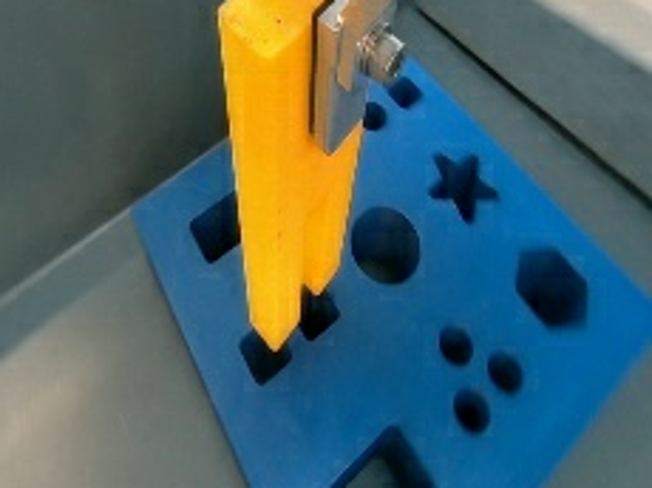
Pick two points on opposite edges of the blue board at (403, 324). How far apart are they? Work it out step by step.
Actual size ≈ 23.3 cm
Endpoints: (217, 408), (587, 242)
Apparent size = √((587 − 217)² + (408 − 242)²) = 406 px
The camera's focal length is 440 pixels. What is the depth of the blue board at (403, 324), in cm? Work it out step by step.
Depth = focal length × actual size / apparent size = 440 × 23.3 / 406 = 25.3 cm
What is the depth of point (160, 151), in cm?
34.9
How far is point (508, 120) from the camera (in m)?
0.386
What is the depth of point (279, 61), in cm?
11.3
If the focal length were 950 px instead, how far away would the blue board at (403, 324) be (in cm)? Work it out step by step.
Depth = focal length × actual size / apparent size = 950 × 23.3 / 406 = 54.5 cm
